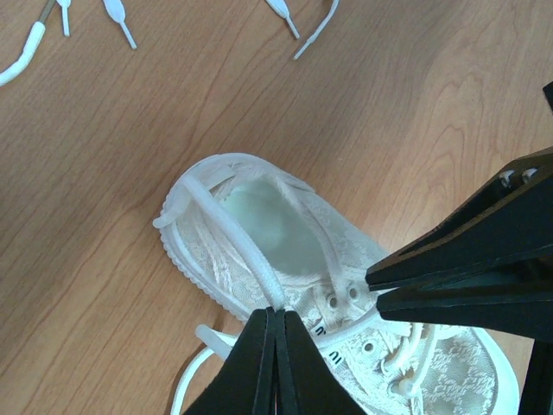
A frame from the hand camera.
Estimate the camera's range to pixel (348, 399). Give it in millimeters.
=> 54 millimeters, roughly.
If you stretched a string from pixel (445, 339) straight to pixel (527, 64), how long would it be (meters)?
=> I get 0.298 meters.
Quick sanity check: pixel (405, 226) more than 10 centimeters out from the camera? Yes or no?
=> Yes
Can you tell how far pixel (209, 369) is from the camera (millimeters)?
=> Roughly 203 millimeters from the viewpoint.
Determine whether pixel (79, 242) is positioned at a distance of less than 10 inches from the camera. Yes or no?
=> Yes
